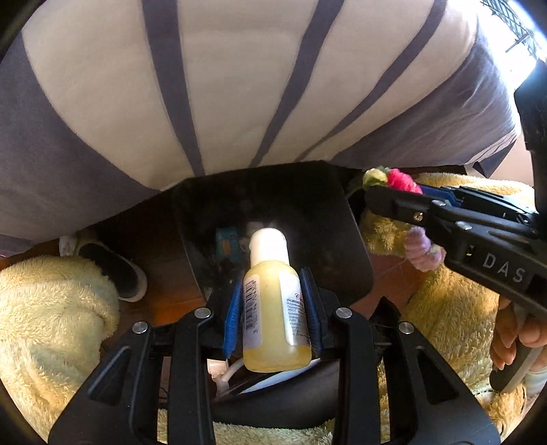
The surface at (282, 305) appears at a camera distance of 3 inches.
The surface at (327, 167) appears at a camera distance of 10 inches.
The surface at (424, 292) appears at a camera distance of 9 inches.
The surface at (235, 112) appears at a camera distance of 4 inches.
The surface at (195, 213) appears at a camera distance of 8 inches.
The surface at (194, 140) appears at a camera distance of 4 inches.
